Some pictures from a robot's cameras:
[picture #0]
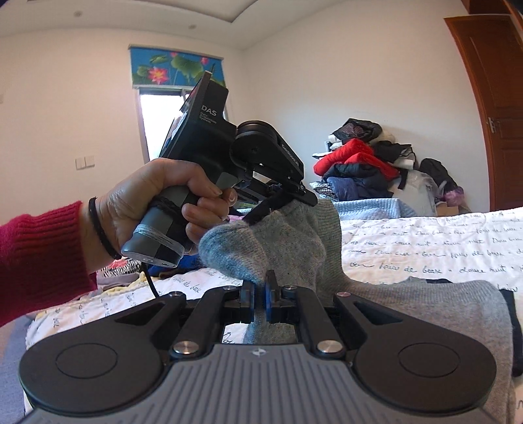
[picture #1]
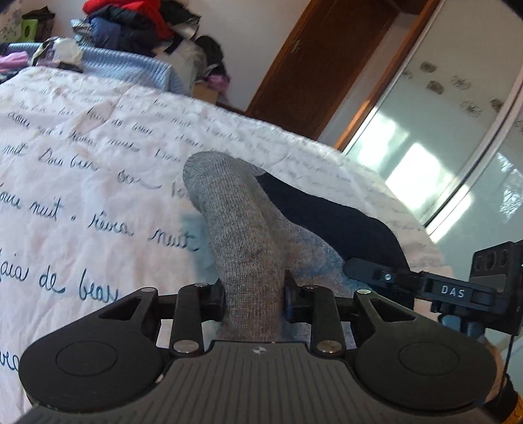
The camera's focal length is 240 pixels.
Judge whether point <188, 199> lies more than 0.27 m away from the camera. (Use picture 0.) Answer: Nope
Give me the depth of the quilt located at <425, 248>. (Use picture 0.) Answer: It's roughly 0.42 m from the lens.
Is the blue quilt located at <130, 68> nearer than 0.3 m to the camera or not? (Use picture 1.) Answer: Nope
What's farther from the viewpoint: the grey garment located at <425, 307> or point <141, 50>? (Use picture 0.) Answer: That would be point <141, 50>.
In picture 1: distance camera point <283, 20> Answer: Depth: 1.68 m.
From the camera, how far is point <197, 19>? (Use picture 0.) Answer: The camera is 2.04 m from point <197, 19>.
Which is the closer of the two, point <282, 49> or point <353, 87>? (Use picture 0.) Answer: Going with point <353, 87>.
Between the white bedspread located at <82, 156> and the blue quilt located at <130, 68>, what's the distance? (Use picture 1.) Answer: It comes to 0.58 m.
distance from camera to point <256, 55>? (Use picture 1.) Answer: Around 1.89 m.
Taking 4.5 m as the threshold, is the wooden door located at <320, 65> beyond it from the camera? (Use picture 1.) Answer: Nope
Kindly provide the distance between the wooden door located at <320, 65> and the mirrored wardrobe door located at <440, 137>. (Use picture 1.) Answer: It comes to 1.64 m.
